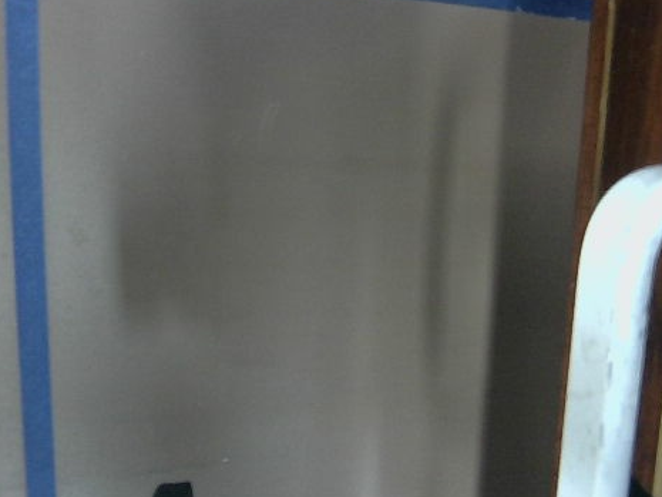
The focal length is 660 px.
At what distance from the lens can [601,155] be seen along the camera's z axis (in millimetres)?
276

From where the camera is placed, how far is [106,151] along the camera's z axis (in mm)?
236

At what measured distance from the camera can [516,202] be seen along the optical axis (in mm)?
285

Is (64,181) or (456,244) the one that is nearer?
(64,181)

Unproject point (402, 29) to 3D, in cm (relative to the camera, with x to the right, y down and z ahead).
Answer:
(2.8, -8.6, 25.9)

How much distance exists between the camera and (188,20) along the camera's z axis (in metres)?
0.237

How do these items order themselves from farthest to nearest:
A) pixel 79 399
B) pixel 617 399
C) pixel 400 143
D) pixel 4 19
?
pixel 400 143 > pixel 79 399 > pixel 4 19 > pixel 617 399

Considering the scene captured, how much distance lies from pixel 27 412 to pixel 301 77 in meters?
0.160

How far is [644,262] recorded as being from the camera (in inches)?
4.99

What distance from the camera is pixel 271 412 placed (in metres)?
0.268

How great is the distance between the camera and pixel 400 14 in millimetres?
258

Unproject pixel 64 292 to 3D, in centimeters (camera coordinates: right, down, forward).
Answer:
(-9.6, 1.6, 23.9)

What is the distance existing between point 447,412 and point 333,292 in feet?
0.255

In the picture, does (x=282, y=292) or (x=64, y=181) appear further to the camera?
(x=282, y=292)

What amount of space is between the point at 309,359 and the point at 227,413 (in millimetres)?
39

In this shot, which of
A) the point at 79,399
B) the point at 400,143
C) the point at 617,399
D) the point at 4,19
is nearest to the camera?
the point at 617,399

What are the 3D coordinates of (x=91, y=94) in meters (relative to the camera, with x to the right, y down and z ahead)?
(-0.083, -0.054, 0.232)

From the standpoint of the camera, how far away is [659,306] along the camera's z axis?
0.551ft

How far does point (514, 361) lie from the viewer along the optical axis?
0.973 feet

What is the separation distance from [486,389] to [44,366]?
18.3 cm

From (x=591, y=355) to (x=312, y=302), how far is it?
14.8 centimetres

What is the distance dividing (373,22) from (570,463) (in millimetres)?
183

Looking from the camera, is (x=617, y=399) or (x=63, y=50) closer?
(x=617, y=399)
